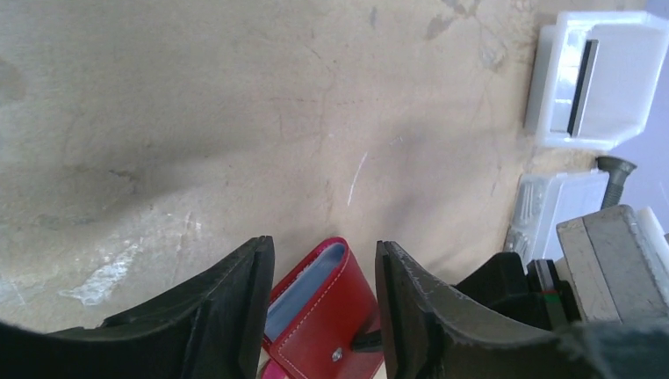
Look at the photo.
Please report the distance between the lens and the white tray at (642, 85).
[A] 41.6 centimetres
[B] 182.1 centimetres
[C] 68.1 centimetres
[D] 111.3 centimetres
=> A
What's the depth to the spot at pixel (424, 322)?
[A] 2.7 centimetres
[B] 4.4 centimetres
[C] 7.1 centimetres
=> C
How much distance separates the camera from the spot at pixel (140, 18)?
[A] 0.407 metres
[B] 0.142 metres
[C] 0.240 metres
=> B
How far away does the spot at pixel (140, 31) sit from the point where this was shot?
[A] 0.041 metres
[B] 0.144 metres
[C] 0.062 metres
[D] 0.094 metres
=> B
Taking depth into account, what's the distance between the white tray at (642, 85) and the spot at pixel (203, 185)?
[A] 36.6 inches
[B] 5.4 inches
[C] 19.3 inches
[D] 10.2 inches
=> C
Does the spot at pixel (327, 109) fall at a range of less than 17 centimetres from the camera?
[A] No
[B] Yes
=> A
